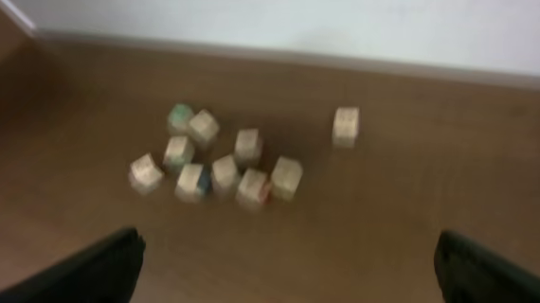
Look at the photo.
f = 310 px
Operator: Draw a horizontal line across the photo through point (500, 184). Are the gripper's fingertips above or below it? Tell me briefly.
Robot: The gripper's fingertips appear below point (500, 184) in the photo.
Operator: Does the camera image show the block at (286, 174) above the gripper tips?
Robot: yes
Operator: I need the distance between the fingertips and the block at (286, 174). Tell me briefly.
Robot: roughly 12.3in
